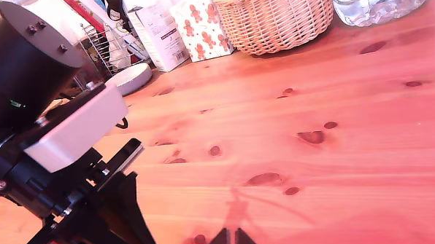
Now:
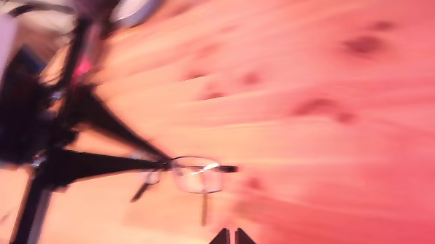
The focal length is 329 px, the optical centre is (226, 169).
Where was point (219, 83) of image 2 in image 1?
[185, 151]
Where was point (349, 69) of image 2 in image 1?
[300, 153]
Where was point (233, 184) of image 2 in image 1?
[181, 239]
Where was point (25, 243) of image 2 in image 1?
moved
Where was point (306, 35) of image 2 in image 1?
[267, 124]
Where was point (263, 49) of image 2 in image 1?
[229, 129]
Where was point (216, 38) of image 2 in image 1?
[190, 116]
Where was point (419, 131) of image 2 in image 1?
[353, 207]
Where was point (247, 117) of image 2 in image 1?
[205, 182]
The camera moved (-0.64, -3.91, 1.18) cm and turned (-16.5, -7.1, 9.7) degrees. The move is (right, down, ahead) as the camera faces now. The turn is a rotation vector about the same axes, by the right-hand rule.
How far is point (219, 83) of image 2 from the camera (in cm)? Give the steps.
Match in image 1: (185, 151)
Lens distortion: small
Corrected for the turn = (185, 151) rotated by (16.5, 7.1, -9.7) degrees = (214, 57)
Disparity in y = 57 − 83 = -26 px
Pixels from centre = 57 − 169 = -112 px
Depth = (focal length × move down − pixels from centre × move ahead) / disparity = (329 × (-3.91) − (-112) × 1.18) / (-26) = (-1286.39 − (-132.16)) / (-26) = -1154.23 / (-26) = 44.4 cm
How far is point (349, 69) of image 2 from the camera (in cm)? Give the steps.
Match in image 1: (300, 153)
Lens distortion: small
Corrected for the turn = (300, 153) rotated by (16.5, 7.1, -9.7) degrees = (338, 34)
Disparity in y = 34 − 69 = -35 px
Pixels from centre = 34 − 169 = -135 px
Depth = (focal length × move down − pixels from centre × move ahead) / disparity = (329 × (-3.91) − (-135) × 1.18) / (-35) = (-1286.39 − (-159.3)) / (-35) = -1127.09 / (-35) = 32.2 cm
